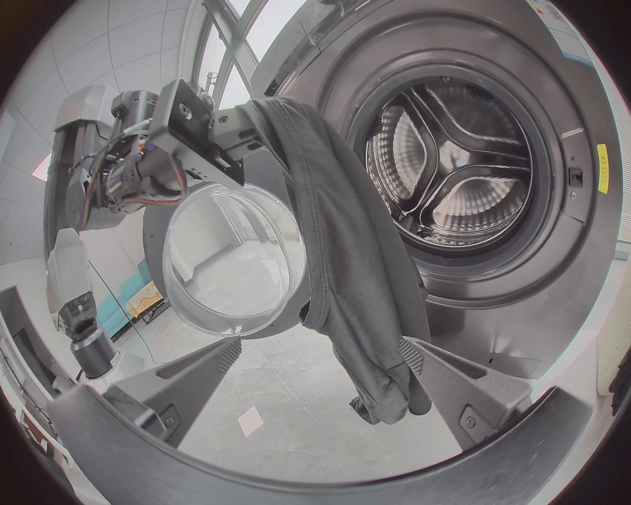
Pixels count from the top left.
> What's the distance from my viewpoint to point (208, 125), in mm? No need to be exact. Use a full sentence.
Looking through the camera, point (208, 125) is about 95 millimeters away.
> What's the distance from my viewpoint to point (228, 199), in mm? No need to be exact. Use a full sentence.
Looking through the camera, point (228, 199) is about 278 millimeters away.
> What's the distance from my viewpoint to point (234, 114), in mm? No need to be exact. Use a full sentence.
Looking through the camera, point (234, 114) is about 93 millimeters away.
